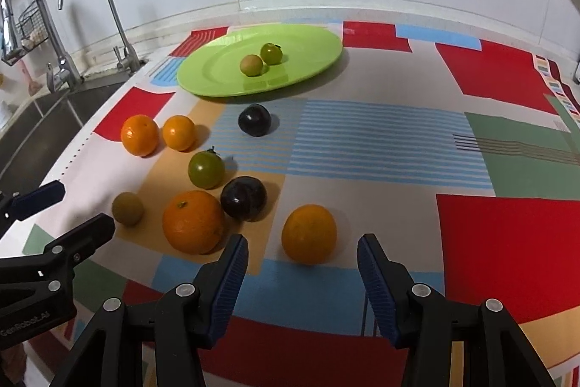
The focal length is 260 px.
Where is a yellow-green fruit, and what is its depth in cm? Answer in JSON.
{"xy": [127, 206], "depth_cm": 16.2}
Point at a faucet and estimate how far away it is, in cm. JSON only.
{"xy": [129, 64], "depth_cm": 39.9}
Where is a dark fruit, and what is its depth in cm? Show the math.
Location: (243, 196)
Edge pixels: (223, 187), (263, 207)
Size in the image = √((263 - 223)² + (207 - 187)²) = 45 px
Actual size ≈ 2.8 cm
Distance = focal length · actual size / size in the image = 260 · 2.8 / 45 = 16.2 cm
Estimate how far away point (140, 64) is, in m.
0.43
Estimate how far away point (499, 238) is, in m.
0.14
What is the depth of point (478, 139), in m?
0.20
